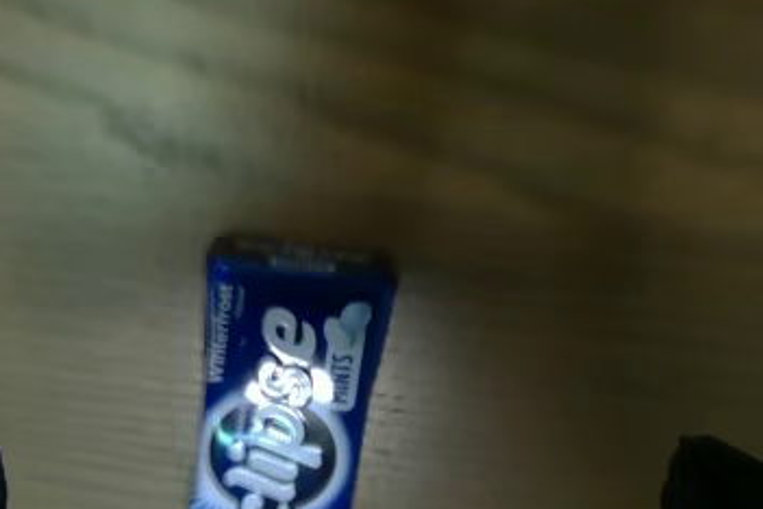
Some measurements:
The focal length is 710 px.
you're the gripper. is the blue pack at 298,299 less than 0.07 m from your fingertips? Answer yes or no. yes
